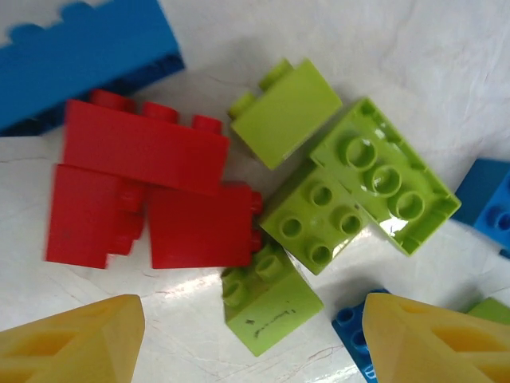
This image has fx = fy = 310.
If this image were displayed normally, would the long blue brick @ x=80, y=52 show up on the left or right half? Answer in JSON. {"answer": "left"}
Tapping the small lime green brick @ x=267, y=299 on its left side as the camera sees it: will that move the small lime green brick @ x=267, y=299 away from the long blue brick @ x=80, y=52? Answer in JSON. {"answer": "yes"}
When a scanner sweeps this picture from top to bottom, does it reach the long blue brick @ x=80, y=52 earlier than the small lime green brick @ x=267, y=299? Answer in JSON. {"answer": "yes"}
